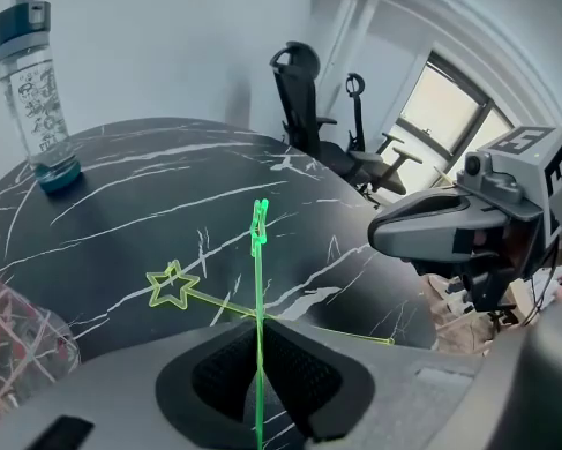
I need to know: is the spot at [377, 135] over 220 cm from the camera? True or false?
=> false
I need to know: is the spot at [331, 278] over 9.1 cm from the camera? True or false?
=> true
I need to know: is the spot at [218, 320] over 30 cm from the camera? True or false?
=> false
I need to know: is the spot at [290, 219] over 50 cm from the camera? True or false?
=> false
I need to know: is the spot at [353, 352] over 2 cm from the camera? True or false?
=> true
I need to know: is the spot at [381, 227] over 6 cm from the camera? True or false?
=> true
